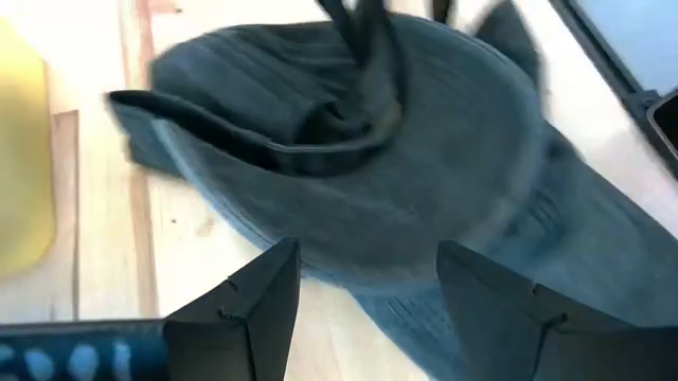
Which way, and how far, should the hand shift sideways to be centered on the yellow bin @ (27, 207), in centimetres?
Just about 18.6 centimetres left.
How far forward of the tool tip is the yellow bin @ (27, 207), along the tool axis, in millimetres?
78 millimetres in the pointing direction.
